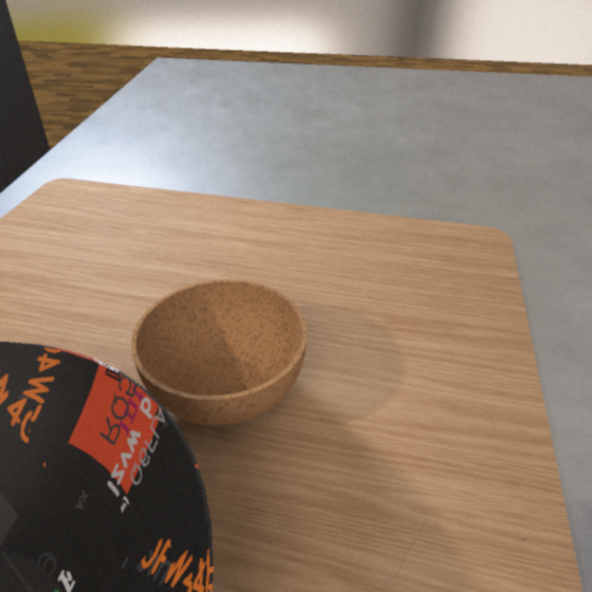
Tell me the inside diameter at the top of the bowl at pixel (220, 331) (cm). 8.8
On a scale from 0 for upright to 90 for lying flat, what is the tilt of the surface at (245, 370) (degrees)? 90
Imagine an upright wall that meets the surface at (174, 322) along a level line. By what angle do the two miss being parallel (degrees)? 17
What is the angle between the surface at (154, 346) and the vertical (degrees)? 20
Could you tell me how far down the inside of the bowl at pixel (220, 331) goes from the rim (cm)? 4.3
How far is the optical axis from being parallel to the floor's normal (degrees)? 51
